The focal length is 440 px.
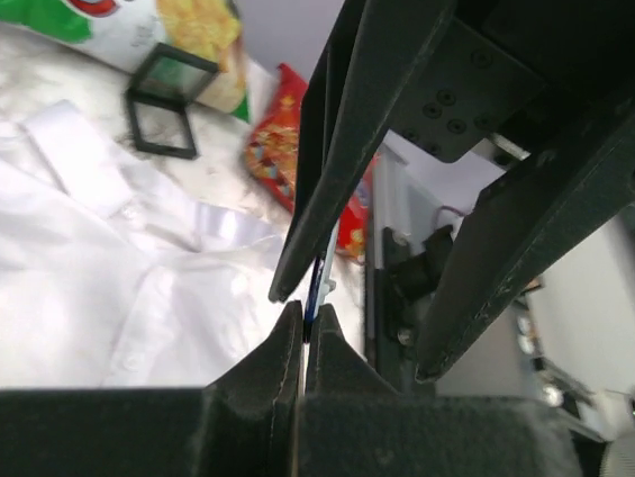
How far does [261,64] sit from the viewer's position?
2.380 feet

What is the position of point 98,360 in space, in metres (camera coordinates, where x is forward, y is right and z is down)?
(0.319, -0.159, 0.089)

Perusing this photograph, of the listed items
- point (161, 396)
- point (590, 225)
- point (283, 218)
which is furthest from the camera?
point (283, 218)

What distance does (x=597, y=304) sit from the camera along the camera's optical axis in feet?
7.27

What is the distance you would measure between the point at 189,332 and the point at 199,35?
0.31 m

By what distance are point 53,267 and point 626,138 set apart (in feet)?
1.16

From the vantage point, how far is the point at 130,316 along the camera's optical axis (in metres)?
0.33

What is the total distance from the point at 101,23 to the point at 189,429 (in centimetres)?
46.3

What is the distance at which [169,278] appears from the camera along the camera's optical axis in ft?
1.20

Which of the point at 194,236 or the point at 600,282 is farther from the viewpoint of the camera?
the point at 600,282

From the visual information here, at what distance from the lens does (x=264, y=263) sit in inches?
17.38

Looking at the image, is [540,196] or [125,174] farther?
[125,174]

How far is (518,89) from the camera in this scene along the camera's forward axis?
0.13 meters

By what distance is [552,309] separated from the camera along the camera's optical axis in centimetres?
236.0

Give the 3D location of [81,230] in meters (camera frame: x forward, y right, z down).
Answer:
(0.335, -0.178, -0.006)

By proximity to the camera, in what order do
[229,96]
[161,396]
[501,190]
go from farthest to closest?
[229,96], [501,190], [161,396]

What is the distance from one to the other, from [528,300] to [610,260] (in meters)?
1.58

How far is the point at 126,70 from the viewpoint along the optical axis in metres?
0.46

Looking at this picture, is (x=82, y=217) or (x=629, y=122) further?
(x=82, y=217)

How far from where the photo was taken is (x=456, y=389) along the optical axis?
2.215 feet

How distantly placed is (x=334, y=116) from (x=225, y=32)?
1.386 feet

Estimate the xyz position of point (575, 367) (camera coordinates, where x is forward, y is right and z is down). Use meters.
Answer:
(2.159, 1.316, 0.654)

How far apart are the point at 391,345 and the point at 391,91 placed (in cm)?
54.3
